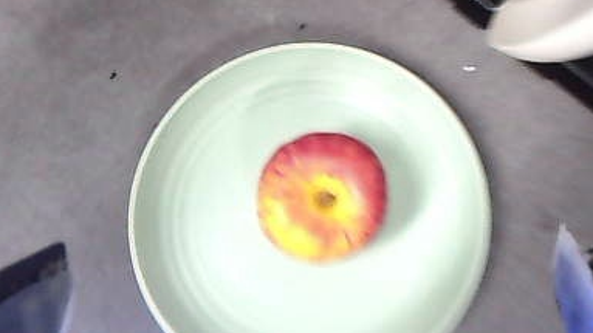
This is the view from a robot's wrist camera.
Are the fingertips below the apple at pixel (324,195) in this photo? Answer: yes
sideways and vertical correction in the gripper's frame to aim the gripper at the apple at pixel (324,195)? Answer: 0.003 m right, 0.085 m down
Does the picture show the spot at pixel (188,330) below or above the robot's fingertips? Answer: below
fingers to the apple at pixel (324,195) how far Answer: 0.215 m
